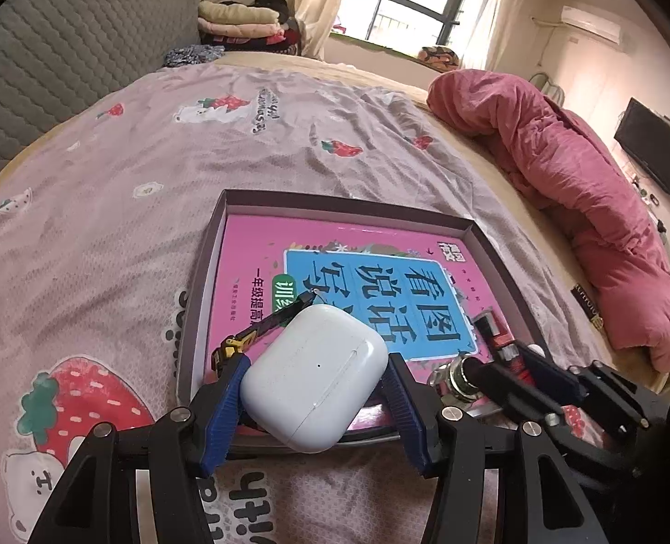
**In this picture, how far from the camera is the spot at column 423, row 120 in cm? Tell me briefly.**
I'd estimate 61.6 cm.

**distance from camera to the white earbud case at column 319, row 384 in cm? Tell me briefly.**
That's 9.4 cm.

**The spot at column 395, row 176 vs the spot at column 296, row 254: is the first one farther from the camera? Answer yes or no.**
Yes.

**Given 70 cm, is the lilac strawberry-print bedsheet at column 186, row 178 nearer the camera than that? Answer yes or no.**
Yes.

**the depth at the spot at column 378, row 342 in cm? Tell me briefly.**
Looks like 11.0 cm.

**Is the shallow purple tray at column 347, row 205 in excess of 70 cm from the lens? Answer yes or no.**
No.

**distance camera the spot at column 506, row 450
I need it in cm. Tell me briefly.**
Its depth is about 6.0 cm.

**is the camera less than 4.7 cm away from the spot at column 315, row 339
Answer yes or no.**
No.

